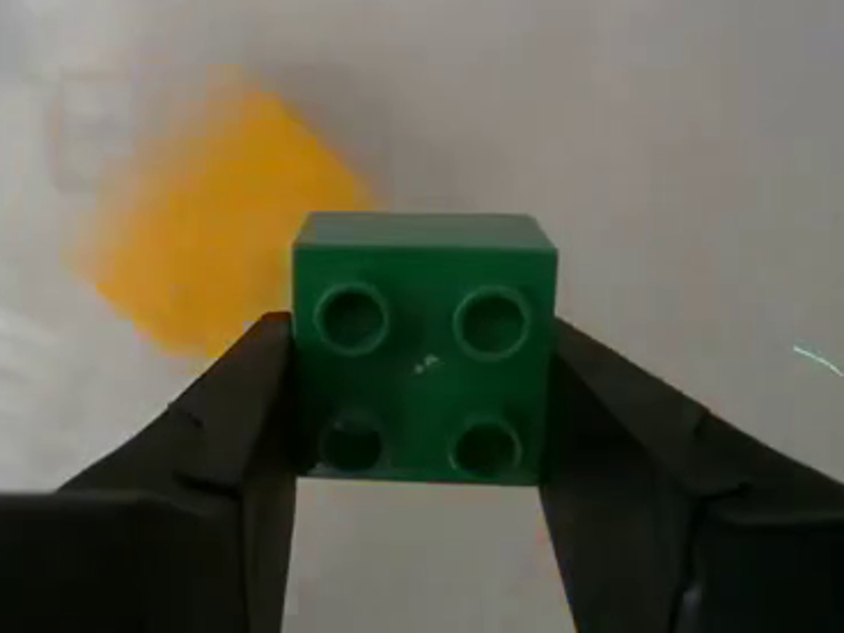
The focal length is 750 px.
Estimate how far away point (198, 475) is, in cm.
6.3
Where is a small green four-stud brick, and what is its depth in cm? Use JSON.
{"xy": [420, 347], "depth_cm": 8.8}
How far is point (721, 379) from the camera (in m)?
0.25
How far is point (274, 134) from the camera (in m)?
0.17
